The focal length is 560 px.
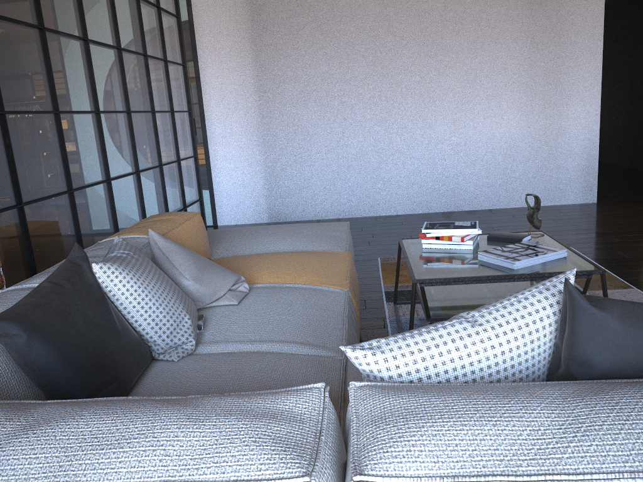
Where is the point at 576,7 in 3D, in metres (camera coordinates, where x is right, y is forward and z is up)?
(2.42, 5.28, 2.25)

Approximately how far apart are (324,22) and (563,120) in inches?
100

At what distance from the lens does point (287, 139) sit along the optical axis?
5736 millimetres

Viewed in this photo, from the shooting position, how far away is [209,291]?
2017 mm

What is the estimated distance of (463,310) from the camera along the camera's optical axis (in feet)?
8.09

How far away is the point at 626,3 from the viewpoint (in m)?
7.88

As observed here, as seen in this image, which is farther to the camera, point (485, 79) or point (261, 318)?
point (485, 79)

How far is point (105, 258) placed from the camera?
180 centimetres

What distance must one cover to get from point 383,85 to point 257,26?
1372 mm

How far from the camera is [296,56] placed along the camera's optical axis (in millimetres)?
5540

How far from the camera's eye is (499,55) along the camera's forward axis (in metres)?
5.42

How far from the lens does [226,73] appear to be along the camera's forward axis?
5.62 meters

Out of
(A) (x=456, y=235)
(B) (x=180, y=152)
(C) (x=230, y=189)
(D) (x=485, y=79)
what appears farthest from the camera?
(C) (x=230, y=189)

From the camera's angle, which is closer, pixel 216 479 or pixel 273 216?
pixel 216 479

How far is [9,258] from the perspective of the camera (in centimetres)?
222

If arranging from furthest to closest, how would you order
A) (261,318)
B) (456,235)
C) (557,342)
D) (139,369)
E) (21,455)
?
(456,235) > (261,318) > (139,369) > (557,342) > (21,455)

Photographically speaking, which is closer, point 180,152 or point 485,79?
point 180,152

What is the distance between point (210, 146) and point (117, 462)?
528 centimetres

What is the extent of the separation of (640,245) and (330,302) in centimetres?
292

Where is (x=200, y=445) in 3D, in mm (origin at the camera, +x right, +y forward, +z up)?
(-169, 779, -282)

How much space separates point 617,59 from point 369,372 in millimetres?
8974

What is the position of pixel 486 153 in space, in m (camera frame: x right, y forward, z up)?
(1.67, 5.65, 0.92)

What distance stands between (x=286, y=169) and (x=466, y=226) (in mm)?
3350
